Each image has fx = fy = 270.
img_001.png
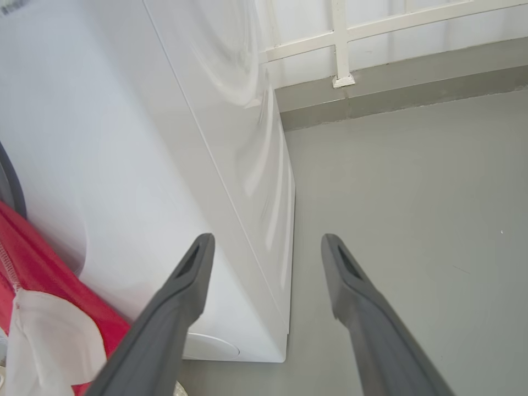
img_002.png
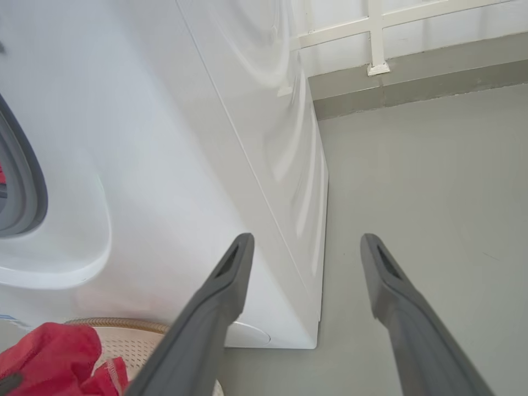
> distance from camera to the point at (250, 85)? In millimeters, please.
244mm
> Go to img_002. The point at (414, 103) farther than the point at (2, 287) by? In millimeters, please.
380mm
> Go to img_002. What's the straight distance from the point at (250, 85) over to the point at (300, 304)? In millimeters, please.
247mm
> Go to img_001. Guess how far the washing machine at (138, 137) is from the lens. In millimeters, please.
149mm
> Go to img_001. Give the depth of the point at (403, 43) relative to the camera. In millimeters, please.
897mm
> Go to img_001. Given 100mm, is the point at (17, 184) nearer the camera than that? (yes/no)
no
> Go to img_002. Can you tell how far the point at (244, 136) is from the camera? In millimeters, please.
222mm
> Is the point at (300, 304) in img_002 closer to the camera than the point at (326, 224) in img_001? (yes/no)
yes
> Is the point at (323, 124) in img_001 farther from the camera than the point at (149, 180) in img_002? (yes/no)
yes
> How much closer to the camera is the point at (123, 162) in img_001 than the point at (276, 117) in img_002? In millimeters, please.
141mm
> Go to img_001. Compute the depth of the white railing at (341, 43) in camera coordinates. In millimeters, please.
812mm
